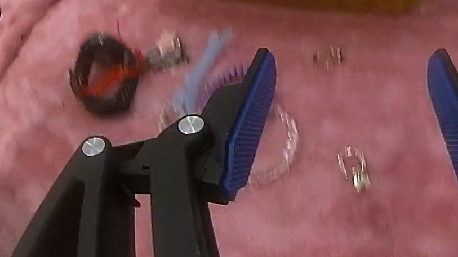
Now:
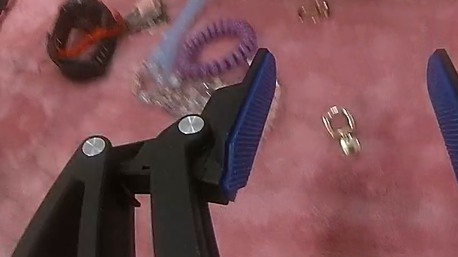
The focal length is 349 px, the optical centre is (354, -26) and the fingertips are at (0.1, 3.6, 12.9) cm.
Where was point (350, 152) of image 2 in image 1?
[361, 189]
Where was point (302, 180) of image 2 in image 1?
[319, 214]
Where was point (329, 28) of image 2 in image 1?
[342, 74]
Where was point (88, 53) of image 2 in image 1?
[112, 92]
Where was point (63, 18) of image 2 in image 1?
[84, 54]
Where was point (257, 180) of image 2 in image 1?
[278, 213]
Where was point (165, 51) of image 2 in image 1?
[187, 93]
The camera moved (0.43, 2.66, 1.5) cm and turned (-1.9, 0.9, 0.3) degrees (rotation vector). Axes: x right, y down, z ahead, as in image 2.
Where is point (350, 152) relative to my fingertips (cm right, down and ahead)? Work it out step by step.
In image 1: (361, 189)
Lens distortion: too large to triangulate
Depth by eye ~ 15.8 cm
Right of the camera ~ -0.2 cm
Down from the camera ~ 8.9 cm
Offset = (right, down, depth) - fingertips = (-0.2, 8.9, 15.8) - (0.1, 3.6, 12.9) = (-0.3, 5.3, 2.9) cm
Is that point where the fingertips would close? no
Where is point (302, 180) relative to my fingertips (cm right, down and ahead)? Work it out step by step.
In image 1: (319, 214)
Lens distortion: too large to triangulate
Depth by eye ~ 14.7 cm
Right of the camera ~ -2.5 cm
Down from the camera ~ 10.0 cm
Offset = (right, down, depth) - fingertips = (-2.5, 10.0, 14.7) - (0.1, 3.6, 12.9) = (-2.6, 6.4, 1.8) cm
Is that point where the fingertips would close? no
